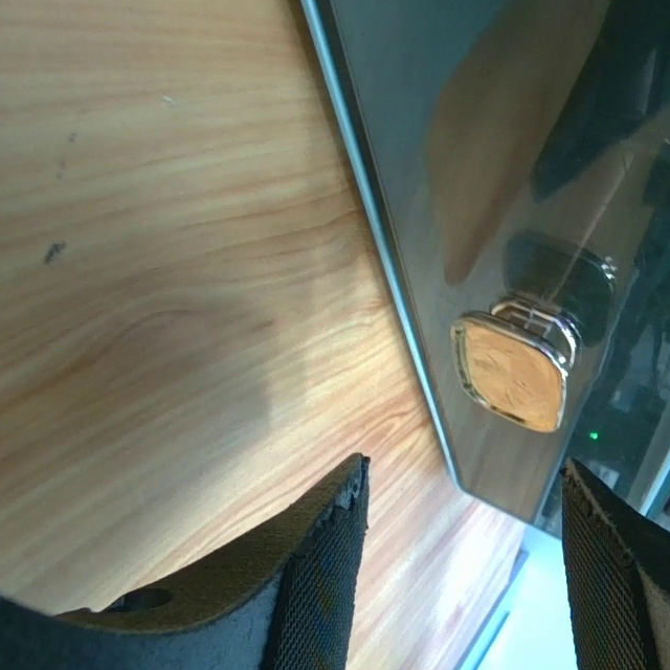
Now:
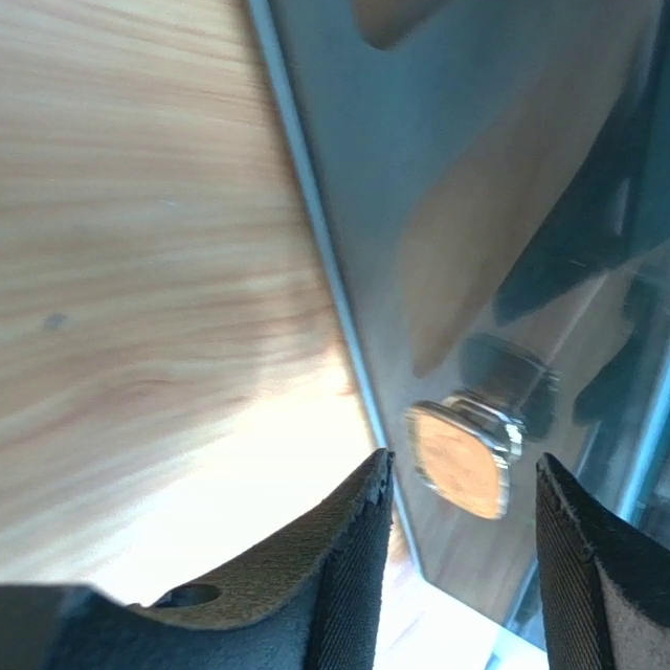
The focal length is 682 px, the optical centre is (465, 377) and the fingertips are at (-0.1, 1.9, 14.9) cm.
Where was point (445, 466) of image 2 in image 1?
[496, 380]
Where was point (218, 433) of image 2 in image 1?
[249, 363]
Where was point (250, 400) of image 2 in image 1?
[280, 324]
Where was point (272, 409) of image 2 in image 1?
[304, 332]
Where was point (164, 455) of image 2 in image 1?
[195, 392]
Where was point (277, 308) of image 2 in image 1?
[302, 218]
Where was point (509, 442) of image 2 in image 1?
[568, 350]
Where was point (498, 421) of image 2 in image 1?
[554, 327]
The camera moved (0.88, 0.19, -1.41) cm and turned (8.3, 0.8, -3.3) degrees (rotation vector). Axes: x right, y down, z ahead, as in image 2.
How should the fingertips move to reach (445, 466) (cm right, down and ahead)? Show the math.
Match in image 1: (496, 380)
Lens distortion: small
Without the rotation = (496, 380) rotated by (-8.3, -0.8, 3.3) degrees = (484, 481)
Shift in x = 484 - 445 = 39 px
Pixels from centre = 484 - 465 = 19 px
Depth = (focal length * move right - pixels from centre * move ahead) / shift = (682 * 0.88 - 19 * (-1.41)) / 39 = (600.16 - (-26.79)) / 39 = 626.95 / 39 = 16.1 cm
Right of the camera = (x - centre x) * depth / focal length = (445 - 465) * 16.1 / 682 = -0.5 cm
Down from the camera = (y - centre y) * depth / focal length = (466 - 377) * 16.1 / 682 = 2.1 cm
From the fingertips = (right, down, depth) - fingertips = (-0.5, 2.1, 16.1) - (-0.1, 1.9, 14.9) = (-0.4, 0.2, 1.2) cm
Between the fingers? maybe
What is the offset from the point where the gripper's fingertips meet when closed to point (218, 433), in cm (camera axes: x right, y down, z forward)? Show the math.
Match in image 1: (249, 363)
Lens distortion: small, but the shift is too small to rely on once the turn is undone
Depth by eye: about 14.9 cm
Right of the camera = (x - centre x) * depth / focal length = (218 - 465) * 14.9 / 682 = -5.4 cm
Down from the camera = (y - centre y) * depth / focal length = (433 - 377) * 14.9 / 682 = 1.2 cm
From the fingertips = (right, down, depth) - fingertips = (-5.4, 1.2, 14.9) - (-0.1, 1.9, 14.9) = (-5.3, -0.7, 0.0) cm
Between the fingers? no
